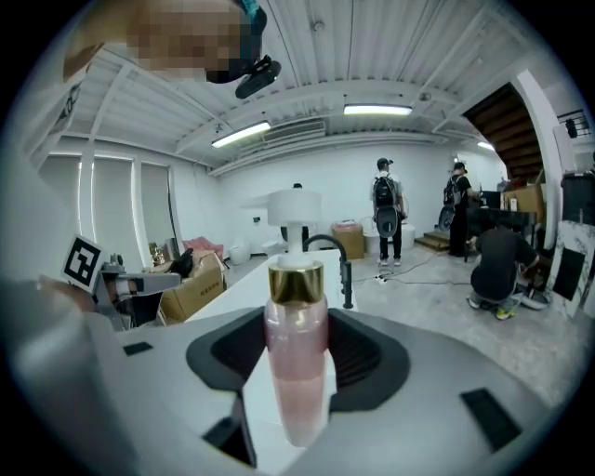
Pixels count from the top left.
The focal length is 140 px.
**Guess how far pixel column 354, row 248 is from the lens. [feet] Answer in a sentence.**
From the lens, pixel column 354, row 248 is about 8.5 feet away.

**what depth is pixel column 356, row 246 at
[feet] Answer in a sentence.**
The camera sees pixel column 356, row 246 at a depth of 8.4 feet.

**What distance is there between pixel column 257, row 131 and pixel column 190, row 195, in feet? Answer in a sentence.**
The distance from pixel column 257, row 131 to pixel column 190, row 195 is 7.2 feet.

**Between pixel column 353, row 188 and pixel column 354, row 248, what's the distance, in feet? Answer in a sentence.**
The direct distance between pixel column 353, row 188 and pixel column 354, row 248 works out to 5.1 feet.

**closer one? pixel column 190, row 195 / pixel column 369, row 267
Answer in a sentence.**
Looking at pixel column 190, row 195 and pixel column 369, row 267, the camera sits closer to pixel column 369, row 267.

